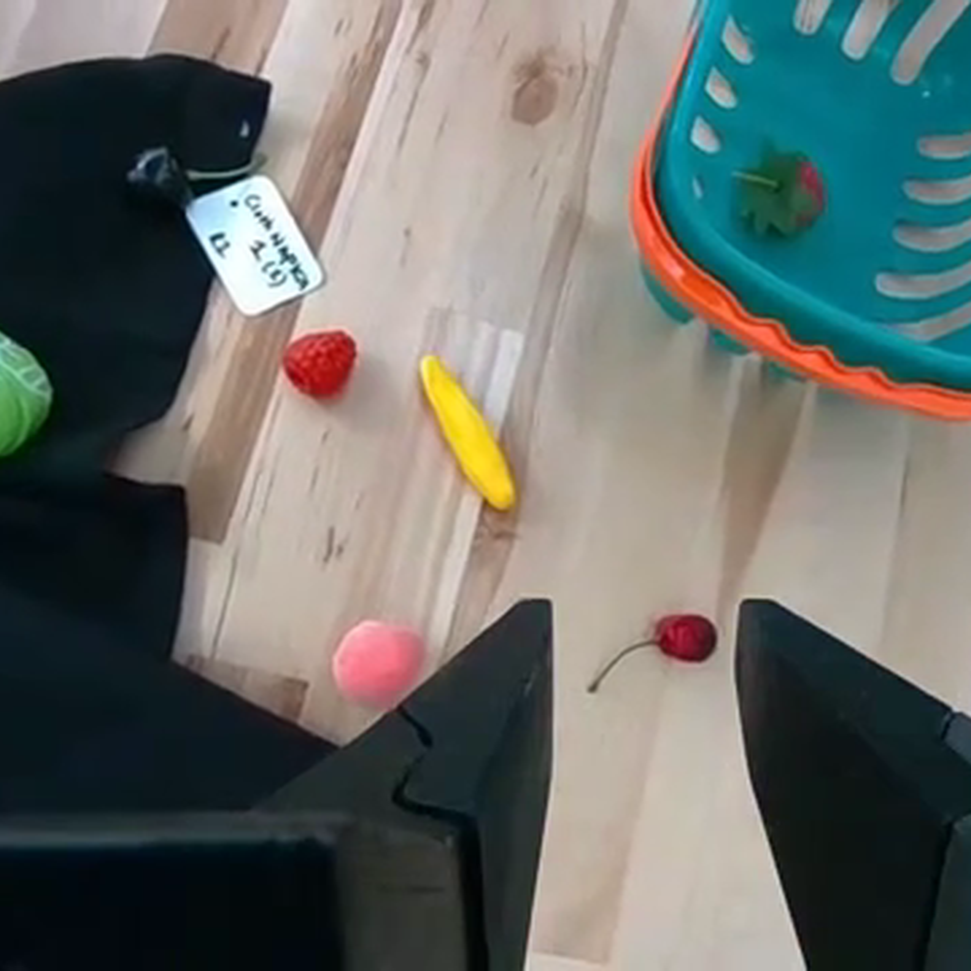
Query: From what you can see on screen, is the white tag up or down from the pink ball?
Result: Up.
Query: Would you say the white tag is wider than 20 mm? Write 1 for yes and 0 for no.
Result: 1
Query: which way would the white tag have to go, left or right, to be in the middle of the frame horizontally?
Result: Right.
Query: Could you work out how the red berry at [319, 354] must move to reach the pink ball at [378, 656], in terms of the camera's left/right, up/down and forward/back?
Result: Right: 27 mm, down: 109 mm, back: 19 mm.
